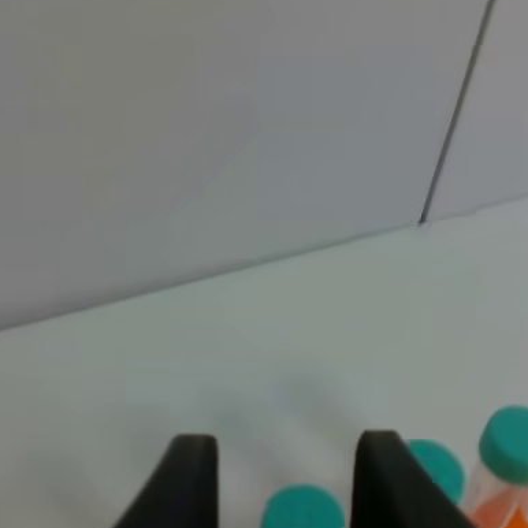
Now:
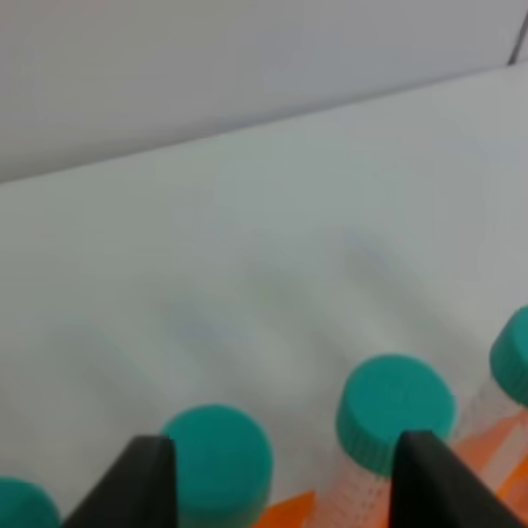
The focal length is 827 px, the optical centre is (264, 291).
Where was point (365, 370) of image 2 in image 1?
[279, 492]
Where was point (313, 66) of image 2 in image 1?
[251, 231]
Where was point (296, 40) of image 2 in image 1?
[234, 212]
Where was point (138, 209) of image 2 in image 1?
[101, 359]
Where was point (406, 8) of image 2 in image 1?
[327, 183]
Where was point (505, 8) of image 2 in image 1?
[411, 179]
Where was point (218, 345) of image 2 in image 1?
hidden
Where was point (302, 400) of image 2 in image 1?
[244, 523]
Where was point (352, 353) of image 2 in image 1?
[287, 480]
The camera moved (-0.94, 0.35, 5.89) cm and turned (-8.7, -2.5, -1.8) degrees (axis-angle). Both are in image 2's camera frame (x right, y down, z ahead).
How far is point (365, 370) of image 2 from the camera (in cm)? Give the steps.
Same point in image 1: (279, 492)
Lens distortion: small
Corrected for the turn = (279, 492) rotated by (8.7, 2.5, 1.8) degrees = (310, 364)
Disparity in x = 310 - 365 = -55 px
Pixels from centre = 310 - 264 = 46 px
Depth = (focal length * move right - pixels from centre * move ahead) / disparity = (827 * (-0.94) - 46 * 5.89) / (-55) = (-777.38 - 270.94) / (-55) = -1048.32 / (-55) = 19.1 cm
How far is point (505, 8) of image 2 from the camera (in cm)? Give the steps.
Same point in image 1: (411, 179)
Lens distortion: small
Corrected for the turn = (411, 179) rotated by (8.7, 2.5, 1.8) degrees = (460, 51)
Disparity in x = 460 - 505 = -45 px
Pixels from centre = 460 - 264 = 196 px
Depth = (focal length * move right - pixels from centre * move ahead) / disparity = (827 * (-0.94) - 196 * 5.89) / (-45) = (-777.38 - 1154.44) / (-45) = -1931.82 / (-45) = 42.9 cm
